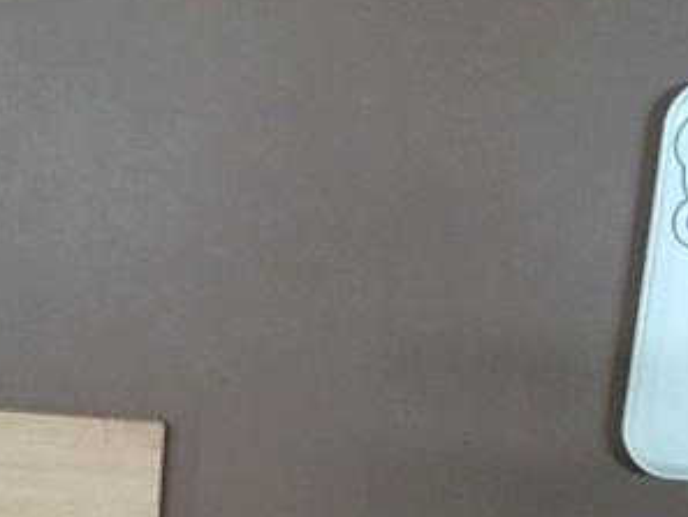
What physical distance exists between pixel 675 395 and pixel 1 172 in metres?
0.473

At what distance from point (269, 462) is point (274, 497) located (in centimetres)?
2.4

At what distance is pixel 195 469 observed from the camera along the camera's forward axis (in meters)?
0.593

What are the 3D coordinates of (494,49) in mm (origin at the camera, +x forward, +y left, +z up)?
(605, -98, 135)

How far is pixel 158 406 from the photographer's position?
1.939ft

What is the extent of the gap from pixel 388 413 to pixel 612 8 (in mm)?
306

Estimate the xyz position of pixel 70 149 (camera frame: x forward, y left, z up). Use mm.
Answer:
(586, 179, 71)

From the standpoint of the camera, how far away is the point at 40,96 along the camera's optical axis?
58.4 cm

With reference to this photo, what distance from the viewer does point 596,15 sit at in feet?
1.998

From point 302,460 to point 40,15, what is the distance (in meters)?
0.338

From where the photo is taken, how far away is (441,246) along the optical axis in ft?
1.981

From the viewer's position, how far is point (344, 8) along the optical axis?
59.8cm

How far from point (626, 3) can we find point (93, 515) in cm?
48.7

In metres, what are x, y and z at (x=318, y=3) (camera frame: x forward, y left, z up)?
(0.596, 0.017, 0.164)

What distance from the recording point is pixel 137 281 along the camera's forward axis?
1.935 ft

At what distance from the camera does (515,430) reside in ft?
1.995

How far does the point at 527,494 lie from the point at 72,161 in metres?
0.378

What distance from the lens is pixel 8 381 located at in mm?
584
